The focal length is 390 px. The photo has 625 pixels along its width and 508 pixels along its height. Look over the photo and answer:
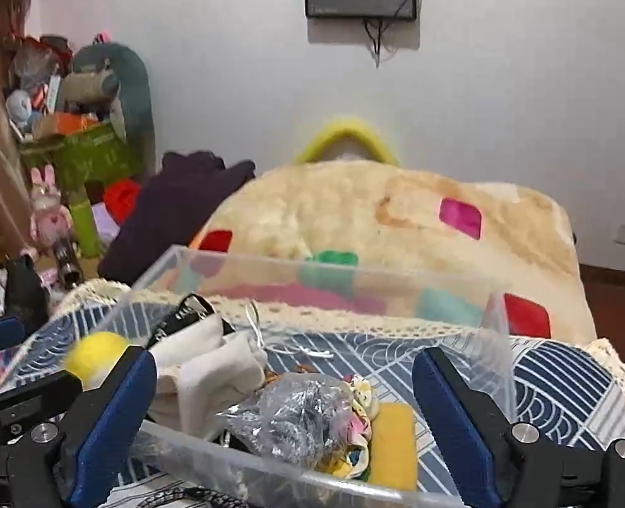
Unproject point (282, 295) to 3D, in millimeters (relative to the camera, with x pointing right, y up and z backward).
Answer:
(-24, -33, -310)

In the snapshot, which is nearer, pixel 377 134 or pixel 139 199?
pixel 139 199

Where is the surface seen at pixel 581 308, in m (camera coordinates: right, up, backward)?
(0.456, -0.090, -0.540)

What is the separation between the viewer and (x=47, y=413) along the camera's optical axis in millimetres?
117

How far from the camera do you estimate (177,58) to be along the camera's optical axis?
1454 mm

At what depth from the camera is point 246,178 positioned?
0.856 metres

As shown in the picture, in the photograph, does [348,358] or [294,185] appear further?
[294,185]

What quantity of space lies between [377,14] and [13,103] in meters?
1.645

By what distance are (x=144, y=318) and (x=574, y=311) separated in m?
0.610

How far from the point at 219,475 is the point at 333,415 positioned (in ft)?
0.231

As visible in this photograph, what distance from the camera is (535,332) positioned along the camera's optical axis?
46.2 cm

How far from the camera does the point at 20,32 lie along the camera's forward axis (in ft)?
4.385

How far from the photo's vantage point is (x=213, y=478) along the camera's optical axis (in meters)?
0.183

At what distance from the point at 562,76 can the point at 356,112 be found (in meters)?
0.825

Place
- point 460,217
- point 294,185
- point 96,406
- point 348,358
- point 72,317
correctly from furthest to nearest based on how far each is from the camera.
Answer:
point 294,185 > point 460,217 > point 72,317 > point 348,358 > point 96,406

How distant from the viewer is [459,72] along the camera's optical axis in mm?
1234

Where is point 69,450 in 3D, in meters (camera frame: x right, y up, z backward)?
(-0.051, -0.042, -0.064)

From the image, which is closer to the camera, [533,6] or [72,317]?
[72,317]

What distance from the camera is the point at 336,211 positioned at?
69.4cm

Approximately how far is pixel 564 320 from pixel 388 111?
3.585 ft

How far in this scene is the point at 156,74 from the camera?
4.967ft

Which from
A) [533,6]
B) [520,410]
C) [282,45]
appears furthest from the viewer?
[282,45]

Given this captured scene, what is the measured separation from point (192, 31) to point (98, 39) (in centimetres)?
53.2
